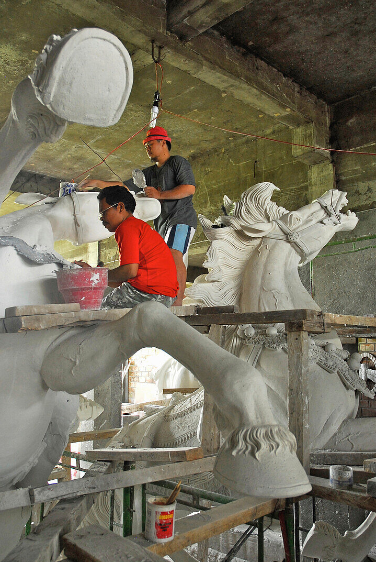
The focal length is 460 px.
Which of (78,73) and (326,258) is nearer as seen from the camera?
(78,73)

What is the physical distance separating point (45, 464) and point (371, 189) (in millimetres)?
4944

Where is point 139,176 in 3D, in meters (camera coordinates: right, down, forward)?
(-0.35, -0.75, 3.33)

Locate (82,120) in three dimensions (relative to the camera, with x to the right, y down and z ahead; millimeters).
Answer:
(-305, -462, 1332)

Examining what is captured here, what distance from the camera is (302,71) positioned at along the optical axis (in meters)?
5.54

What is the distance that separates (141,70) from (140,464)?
13.4 ft

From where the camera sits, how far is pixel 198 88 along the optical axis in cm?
553

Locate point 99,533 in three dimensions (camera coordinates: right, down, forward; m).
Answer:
(-0.29, 0.82, 1.50)

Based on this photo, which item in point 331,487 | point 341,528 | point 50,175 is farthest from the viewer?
point 50,175

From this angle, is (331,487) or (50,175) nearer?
(331,487)

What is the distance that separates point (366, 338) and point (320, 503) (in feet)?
6.12

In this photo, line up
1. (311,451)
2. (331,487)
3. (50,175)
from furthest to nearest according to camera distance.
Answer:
(50,175) → (311,451) → (331,487)

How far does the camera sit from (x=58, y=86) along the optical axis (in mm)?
1240

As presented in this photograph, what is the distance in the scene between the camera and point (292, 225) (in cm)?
345

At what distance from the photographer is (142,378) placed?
11749 mm

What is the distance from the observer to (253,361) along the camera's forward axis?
3025mm

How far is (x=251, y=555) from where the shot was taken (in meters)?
4.22

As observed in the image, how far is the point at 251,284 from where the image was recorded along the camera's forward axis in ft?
11.1

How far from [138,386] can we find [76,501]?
33.3ft

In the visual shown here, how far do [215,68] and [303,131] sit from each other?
1.69 metres

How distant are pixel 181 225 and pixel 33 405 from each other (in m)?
2.54

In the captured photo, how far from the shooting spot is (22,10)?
14.1 feet

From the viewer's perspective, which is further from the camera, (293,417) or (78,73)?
(293,417)
